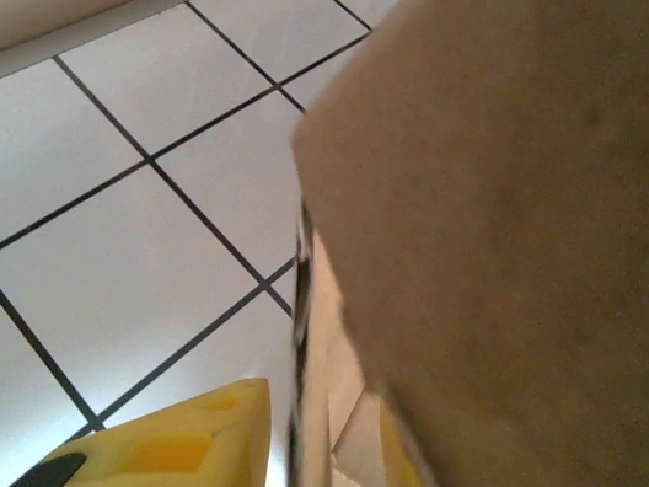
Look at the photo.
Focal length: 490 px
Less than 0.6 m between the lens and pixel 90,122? yes
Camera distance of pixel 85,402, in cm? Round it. 22 cm
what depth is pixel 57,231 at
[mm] 246 mm
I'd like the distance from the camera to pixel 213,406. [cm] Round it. 8 cm
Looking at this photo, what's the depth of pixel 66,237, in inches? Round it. 10 in
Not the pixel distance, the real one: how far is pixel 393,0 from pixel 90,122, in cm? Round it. 26 cm
